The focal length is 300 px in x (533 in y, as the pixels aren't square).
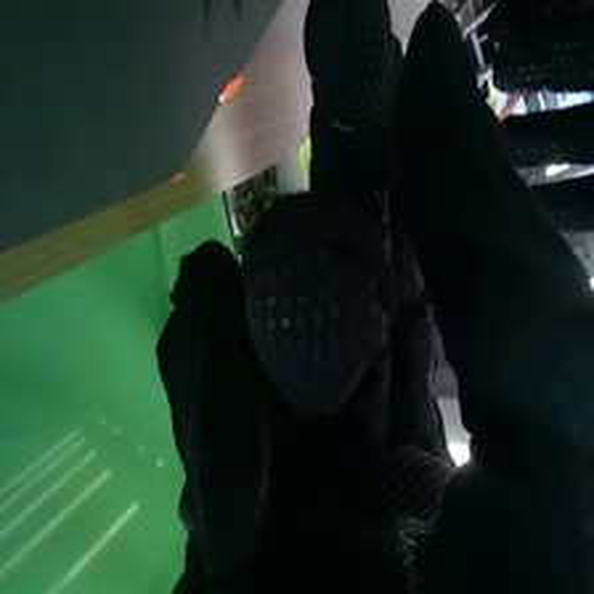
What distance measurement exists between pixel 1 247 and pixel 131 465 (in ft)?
3.346

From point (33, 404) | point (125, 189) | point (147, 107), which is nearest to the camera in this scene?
point (147, 107)

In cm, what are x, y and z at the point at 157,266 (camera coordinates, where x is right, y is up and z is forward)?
(-56.2, 6.3, 118.0)

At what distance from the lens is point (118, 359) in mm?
1062

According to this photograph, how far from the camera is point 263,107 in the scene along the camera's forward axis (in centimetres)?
29.0

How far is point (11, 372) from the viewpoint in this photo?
87.3cm

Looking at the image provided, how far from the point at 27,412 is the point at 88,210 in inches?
37.22

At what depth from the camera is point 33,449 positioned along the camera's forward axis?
0.897 metres

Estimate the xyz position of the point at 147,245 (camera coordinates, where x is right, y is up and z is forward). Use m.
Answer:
(-0.592, 0.109, 1.157)

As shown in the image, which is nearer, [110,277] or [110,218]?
[110,218]

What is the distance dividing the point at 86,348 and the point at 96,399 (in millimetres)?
102

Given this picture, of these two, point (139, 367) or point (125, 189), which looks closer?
point (125, 189)

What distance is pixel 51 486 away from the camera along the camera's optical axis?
36.27 inches

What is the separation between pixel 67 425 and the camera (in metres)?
0.955

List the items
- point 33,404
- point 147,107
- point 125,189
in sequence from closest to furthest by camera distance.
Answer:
point 147,107 < point 125,189 < point 33,404

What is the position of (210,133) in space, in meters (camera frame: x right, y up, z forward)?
(-0.080, 0.082, 0.269)

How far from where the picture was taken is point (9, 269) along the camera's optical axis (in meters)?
0.242

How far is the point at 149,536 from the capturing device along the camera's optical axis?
111.0cm

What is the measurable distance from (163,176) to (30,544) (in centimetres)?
102.1

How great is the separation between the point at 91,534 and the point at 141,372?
1.076 feet

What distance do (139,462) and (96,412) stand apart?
17.8cm

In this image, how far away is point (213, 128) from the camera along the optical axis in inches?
10.36

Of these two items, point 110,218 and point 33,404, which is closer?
point 110,218
